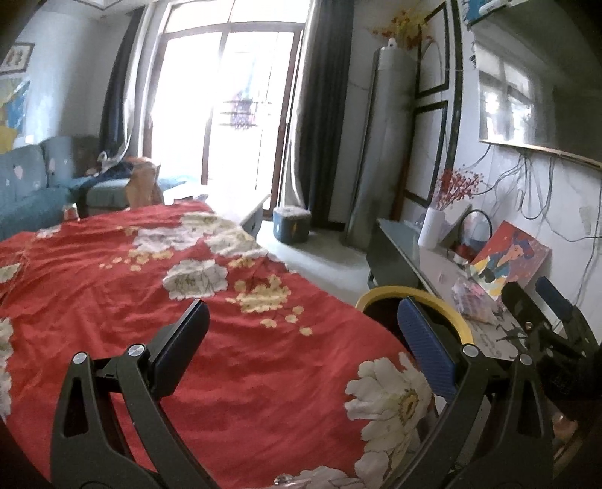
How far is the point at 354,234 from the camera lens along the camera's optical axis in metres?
1.940

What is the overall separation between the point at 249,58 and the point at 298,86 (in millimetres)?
802

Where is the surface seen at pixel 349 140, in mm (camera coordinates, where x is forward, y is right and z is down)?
(1922, 441, -892)

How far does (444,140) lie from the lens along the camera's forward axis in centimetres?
123.6

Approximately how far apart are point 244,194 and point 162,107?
1.721 meters

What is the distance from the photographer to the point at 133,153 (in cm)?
197.9

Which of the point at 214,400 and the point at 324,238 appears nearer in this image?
the point at 214,400

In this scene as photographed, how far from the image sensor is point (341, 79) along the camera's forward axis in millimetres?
1665

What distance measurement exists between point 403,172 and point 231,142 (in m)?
1.719

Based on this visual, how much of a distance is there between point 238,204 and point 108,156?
1.818 meters

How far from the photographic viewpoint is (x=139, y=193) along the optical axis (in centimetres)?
82.3

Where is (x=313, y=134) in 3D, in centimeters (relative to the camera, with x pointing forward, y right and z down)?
(179.9, 10.8, -87.9)

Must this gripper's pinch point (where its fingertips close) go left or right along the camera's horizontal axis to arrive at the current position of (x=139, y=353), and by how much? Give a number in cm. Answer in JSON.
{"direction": "left", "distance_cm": 5.5}

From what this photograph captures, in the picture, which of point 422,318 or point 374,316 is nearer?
point 422,318

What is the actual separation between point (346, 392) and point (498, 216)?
1037 mm

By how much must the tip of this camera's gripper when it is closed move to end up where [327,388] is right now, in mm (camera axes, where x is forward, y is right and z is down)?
(67, 27, 115)

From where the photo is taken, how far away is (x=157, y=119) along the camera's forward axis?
2.034 metres

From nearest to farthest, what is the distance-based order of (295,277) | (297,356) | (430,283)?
(297,356) < (295,277) < (430,283)

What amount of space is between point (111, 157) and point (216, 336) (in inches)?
102.04

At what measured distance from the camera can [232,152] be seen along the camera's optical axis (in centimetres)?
227.1

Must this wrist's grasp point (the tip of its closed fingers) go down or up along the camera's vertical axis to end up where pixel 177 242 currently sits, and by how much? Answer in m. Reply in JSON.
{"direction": "up", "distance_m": 0.029}

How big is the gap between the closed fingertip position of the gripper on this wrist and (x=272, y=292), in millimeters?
223

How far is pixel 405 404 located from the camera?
0.607ft

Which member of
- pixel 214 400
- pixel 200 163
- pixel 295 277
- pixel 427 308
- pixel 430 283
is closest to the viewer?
pixel 214 400

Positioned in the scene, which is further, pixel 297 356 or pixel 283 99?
pixel 283 99

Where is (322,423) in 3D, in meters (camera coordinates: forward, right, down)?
(0.159, 0.019, 0.165)

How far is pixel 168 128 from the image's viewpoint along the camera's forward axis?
2104 mm
